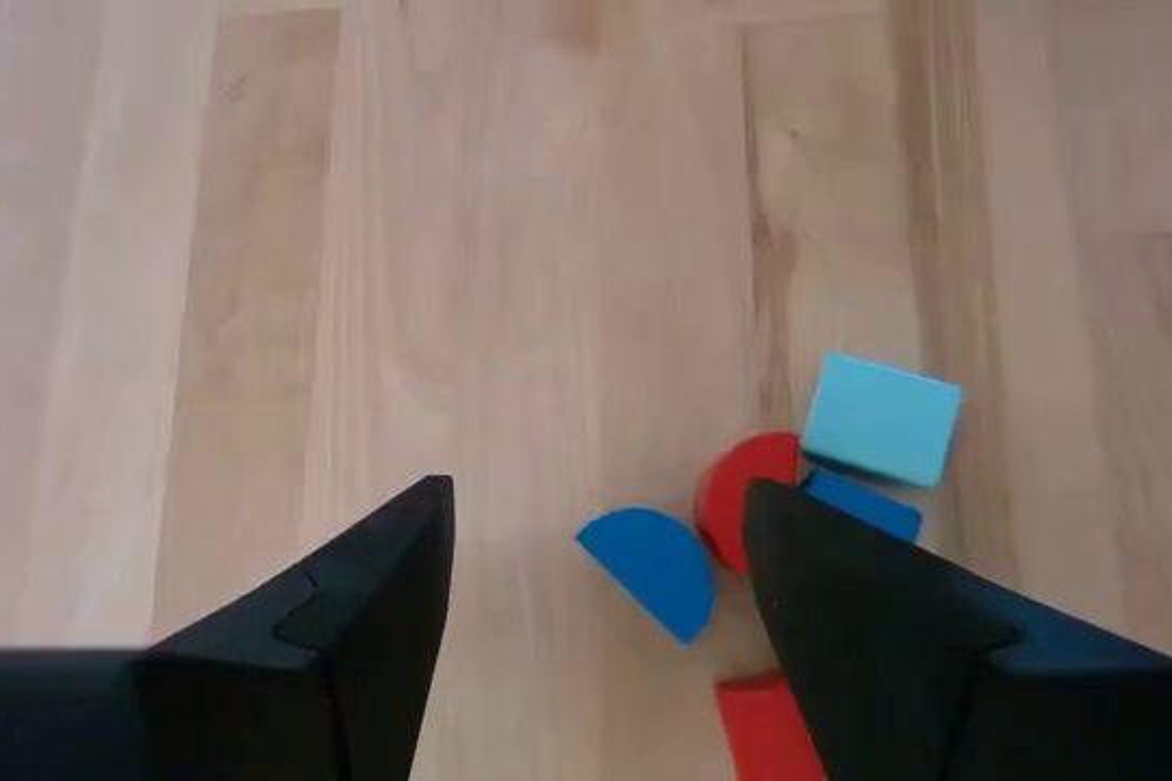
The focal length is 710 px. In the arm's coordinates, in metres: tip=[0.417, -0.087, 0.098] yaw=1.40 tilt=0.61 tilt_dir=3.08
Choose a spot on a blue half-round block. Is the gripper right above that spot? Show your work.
Blue half-round block: pixel (650, 569)
Going straight down, the gripper lands at: (595, 543)
Error right in the picture ≈ 0.013 m
Error up in the picture ≈ -0.006 m
Picture right, in the arm's axes = (cos(yaw), sin(yaw)) = (cos(1.40), sin(1.40)) = (0.170, 0.985)
Picture up, in the arm's axes = (-sin(yaw), cos(yaw)) = (-0.985, 0.170)
Move = error right · picture right + error up · picture up = 0.013 · (0.170, 0.985) + (-0.006) · (-0.985, 0.170) = (0.008, 0.012) m
New position = tip + move = (0.417, -0.087) + (0.008, 0.012) = (0.425, -0.075) m
Length of the move = √(0.008² + 0.012²) = 0.014 m
Lined up (within 0.02 m)? 0.014 < 0.02, so yes
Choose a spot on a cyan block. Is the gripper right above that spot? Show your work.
Cyan block: pixel (880, 419)
Going straight down, the gripper lands at: (595, 543)
Error right in the picture ≈ 0.077 m
Error up in the picture ≈ 0.032 m
Picture right, in the arm's axes = (cos(yaw), sin(yaw)) = (cos(1.40), sin(1.40)) = (0.170, 0.985)
Picture up, in the arm's axes = (-sin(yaw), cos(yaw)) = (-0.985, 0.170)
Move = error right · picture right + error up · picture up = 0.077 · (0.170, 0.985) + 0.032 · (-0.985, 0.170) = (-0.018, 0.081) m
New position = tip + move = (0.417, -0.087) + (-0.018, 0.081) = (0.399, -0.006) m
Length of the move = √((-0.018)² + 0.081²) = 0.083 m
Lined up (within 0.02 m)? 0.083 ≥ 0.02, so no
